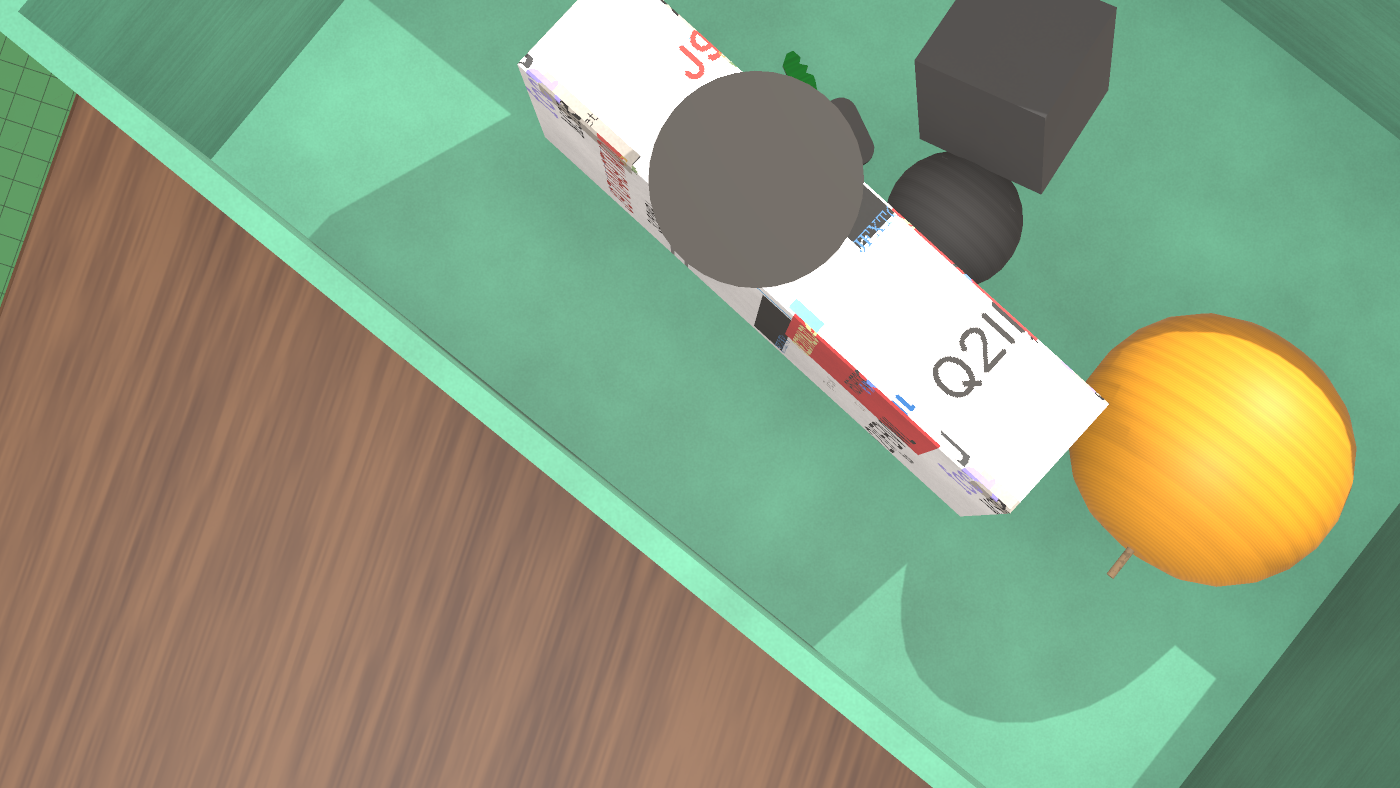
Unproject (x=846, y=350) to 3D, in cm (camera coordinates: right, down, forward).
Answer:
(4.0, -1.2, 48.7)

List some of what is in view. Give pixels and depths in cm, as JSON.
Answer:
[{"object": "cap", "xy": [756, 179], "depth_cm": 46.2}, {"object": "ball", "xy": [961, 212], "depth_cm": 54.1}]

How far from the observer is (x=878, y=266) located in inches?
19.23

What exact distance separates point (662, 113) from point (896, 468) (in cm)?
15.1

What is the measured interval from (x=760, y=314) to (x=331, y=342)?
0.474 feet

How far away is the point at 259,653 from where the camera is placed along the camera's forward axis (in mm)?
576

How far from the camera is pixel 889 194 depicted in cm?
58.4

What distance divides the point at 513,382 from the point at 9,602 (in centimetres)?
17.6

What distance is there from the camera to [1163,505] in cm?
50.6

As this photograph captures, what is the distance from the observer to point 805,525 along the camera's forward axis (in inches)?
22.68

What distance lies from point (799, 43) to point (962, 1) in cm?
7.8

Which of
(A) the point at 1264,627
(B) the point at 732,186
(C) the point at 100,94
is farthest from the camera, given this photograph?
(A) the point at 1264,627

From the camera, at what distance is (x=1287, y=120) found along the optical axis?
0.586 m

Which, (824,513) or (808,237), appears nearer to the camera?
(808,237)

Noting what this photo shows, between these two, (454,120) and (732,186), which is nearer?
(732,186)

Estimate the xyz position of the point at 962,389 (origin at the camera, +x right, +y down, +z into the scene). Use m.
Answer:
(0.071, -0.001, 0.486)

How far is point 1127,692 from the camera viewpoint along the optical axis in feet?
1.878

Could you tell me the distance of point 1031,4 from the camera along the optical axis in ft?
1.707
